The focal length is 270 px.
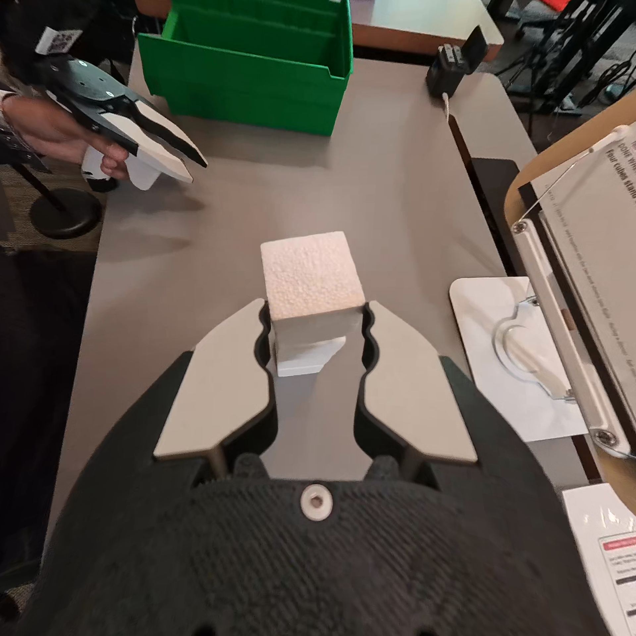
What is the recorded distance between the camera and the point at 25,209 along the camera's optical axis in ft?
3.563

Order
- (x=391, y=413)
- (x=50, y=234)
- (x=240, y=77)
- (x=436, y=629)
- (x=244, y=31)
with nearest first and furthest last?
1. (x=436, y=629)
2. (x=391, y=413)
3. (x=240, y=77)
4. (x=244, y=31)
5. (x=50, y=234)

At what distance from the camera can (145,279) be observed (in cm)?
33.3

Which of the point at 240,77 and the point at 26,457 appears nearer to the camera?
the point at 26,457

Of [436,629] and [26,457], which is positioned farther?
[26,457]

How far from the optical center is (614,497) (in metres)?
0.322

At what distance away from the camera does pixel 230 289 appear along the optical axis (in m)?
0.346

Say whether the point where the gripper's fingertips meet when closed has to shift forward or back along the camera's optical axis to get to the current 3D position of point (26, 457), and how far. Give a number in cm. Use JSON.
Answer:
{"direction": "forward", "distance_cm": 14.1}

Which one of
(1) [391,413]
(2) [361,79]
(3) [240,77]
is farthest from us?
(2) [361,79]

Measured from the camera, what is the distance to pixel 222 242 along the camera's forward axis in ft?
1.204

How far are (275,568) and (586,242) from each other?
0.315 m

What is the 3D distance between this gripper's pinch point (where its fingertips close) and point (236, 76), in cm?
42.4

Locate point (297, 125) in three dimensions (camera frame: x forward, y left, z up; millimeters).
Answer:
(449, 34, 324)

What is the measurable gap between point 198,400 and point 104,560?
3.6cm

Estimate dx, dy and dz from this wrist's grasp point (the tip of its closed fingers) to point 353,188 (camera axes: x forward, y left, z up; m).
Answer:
(0.290, -0.059, 0.204)

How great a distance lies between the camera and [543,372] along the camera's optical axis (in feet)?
1.175

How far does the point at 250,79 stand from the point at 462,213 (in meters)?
0.386

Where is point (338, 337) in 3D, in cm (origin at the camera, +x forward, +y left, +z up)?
(17.3, -1.3, -1.3)

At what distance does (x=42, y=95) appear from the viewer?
277 millimetres

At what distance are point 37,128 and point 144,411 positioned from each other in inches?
15.83

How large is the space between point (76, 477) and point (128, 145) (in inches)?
13.25

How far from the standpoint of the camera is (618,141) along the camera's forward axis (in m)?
0.219

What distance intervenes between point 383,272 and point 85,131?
380mm

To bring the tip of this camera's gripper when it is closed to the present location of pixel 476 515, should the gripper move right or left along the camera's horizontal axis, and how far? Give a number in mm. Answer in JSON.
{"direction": "right", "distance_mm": 31}

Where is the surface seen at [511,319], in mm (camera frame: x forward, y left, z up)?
(387, -281, -2)

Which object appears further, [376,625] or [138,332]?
[138,332]

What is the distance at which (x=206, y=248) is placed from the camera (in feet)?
1.183
